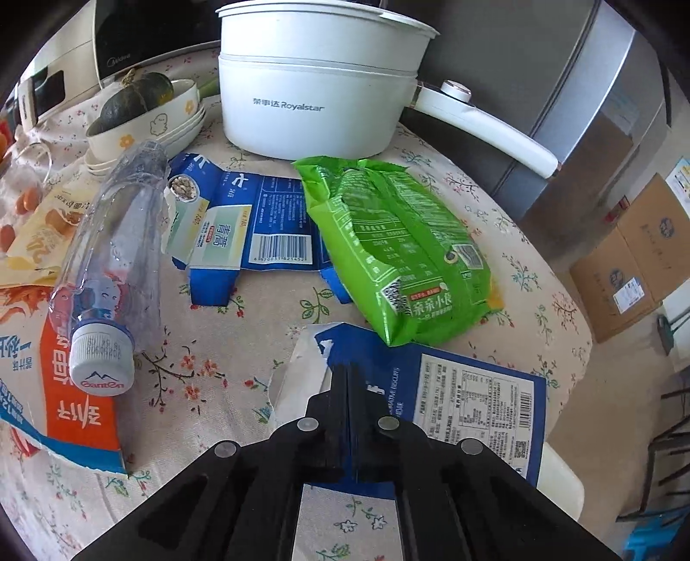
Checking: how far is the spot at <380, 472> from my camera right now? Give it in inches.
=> The camera is 2.6 inches from the spot at <380, 472>.
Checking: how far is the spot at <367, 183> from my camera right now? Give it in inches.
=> The camera is 7.9 inches from the spot at <367, 183>.
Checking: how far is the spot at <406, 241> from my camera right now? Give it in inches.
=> The camera is 7.1 inches from the spot at <406, 241>.
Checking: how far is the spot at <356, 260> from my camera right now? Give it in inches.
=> The camera is 5.8 inches from the spot at <356, 260>.
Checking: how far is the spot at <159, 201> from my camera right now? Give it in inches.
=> The camera is 5.3 inches from the spot at <159, 201>.
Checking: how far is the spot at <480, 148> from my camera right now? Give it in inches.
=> The camera is 14.8 inches from the spot at <480, 148>.
